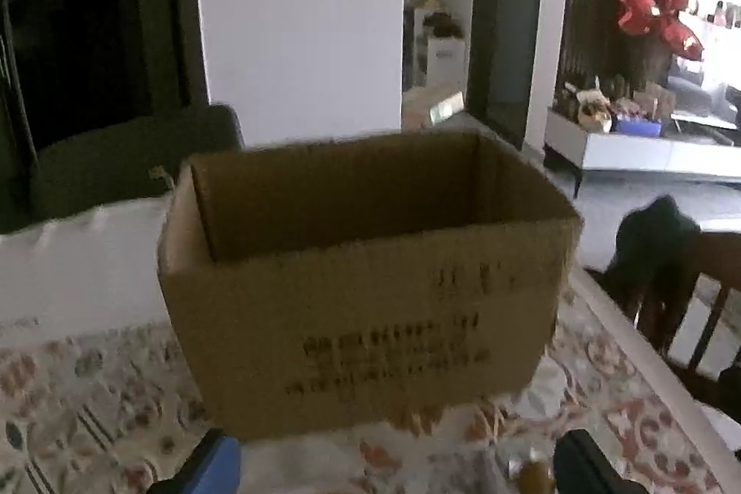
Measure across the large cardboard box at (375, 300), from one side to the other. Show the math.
True size ≈ 20.1 cm
Edge pixels: (358, 140), (388, 416)
Size in pixels = √((388 − 358)² + (416 − 140)²) = 278 px
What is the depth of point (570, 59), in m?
2.103
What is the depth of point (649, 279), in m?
0.472
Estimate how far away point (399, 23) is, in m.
1.179
